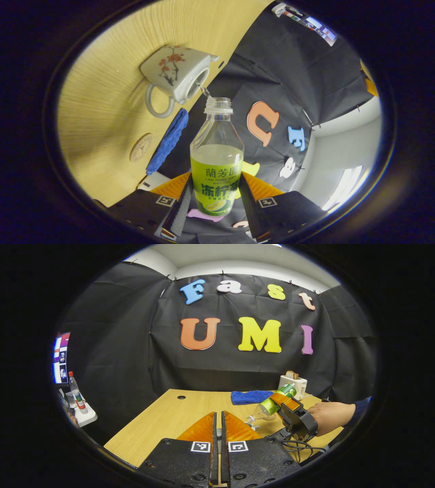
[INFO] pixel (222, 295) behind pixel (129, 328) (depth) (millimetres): 199
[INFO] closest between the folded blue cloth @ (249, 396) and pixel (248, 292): folded blue cloth @ (249, 396)
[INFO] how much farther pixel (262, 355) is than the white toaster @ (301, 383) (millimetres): 222
